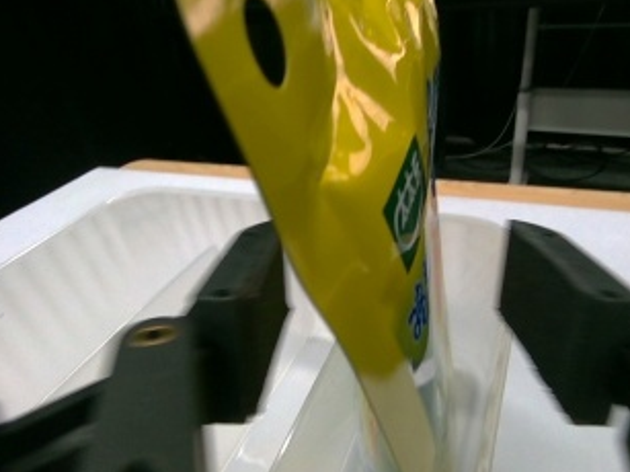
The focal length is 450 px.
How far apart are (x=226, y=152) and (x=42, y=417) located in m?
1.59

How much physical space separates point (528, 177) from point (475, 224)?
1.72 metres

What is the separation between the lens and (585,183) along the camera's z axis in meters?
1.60

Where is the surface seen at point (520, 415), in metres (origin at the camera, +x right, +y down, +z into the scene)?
(0.100, 0.088, 0.208)

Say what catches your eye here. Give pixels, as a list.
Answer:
- clear plastic bin (48, 290)
- yellow spouted pouch (353, 198)

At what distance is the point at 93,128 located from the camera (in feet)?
4.14

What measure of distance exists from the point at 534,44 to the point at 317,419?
1.47m

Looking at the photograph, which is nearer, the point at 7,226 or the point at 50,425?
the point at 50,425

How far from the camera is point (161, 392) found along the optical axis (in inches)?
2.31

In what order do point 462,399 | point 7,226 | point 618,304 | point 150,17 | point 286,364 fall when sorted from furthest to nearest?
point 150,17 > point 7,226 > point 286,364 > point 462,399 > point 618,304

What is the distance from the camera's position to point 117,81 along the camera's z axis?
4.245 feet

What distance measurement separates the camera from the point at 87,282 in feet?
0.86

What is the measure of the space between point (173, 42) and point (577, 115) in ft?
4.27

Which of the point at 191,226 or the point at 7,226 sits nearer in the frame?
the point at 191,226

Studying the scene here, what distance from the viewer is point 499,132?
1763 millimetres

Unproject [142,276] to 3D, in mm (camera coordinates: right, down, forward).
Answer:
(-107, 25, 291)

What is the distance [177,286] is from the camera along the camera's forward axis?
24.3 centimetres

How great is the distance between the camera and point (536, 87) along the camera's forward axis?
56.70 inches
